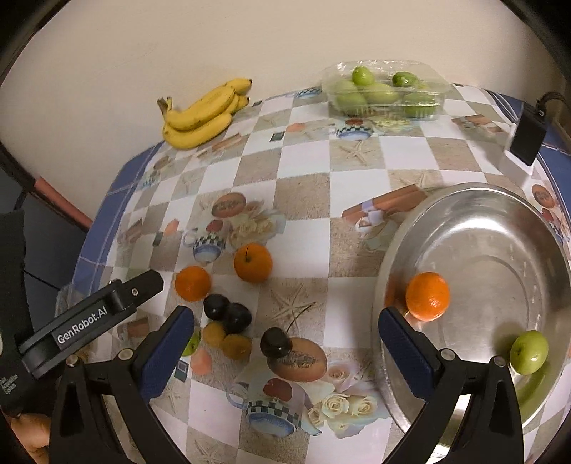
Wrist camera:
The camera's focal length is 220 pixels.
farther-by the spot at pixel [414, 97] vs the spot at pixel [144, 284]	7.3 cm.
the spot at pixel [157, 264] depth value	28.2 cm.
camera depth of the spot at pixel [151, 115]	43.0 cm.
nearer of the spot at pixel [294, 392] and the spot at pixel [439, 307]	The spot at pixel [439, 307].
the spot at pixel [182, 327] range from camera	9.0 cm.
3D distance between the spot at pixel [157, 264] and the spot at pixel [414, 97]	43.2 cm.
